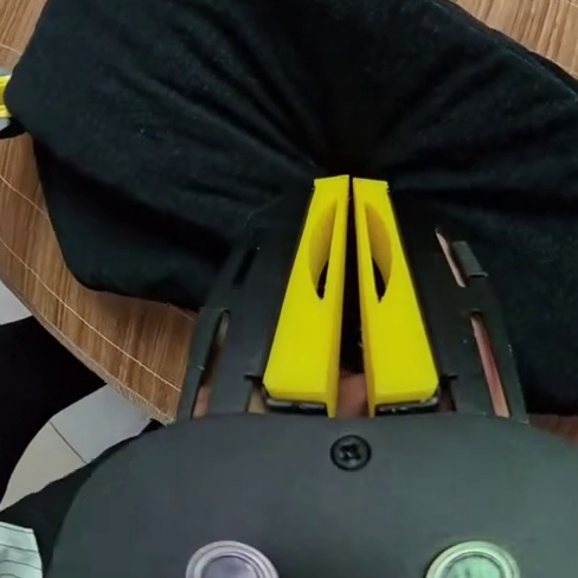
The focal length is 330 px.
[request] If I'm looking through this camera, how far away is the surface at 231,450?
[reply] The surface at 231,450 sits about 5.6 centimetres away.
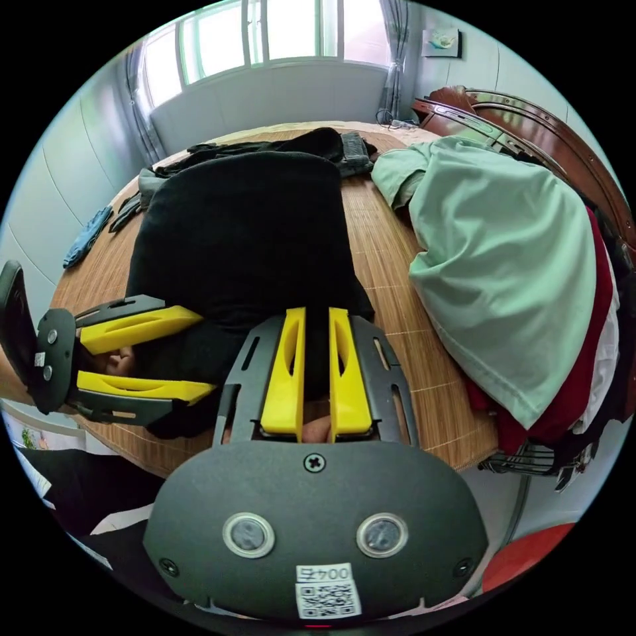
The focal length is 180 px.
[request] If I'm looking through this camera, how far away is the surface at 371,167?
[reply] The surface at 371,167 sits about 39.7 centimetres away.
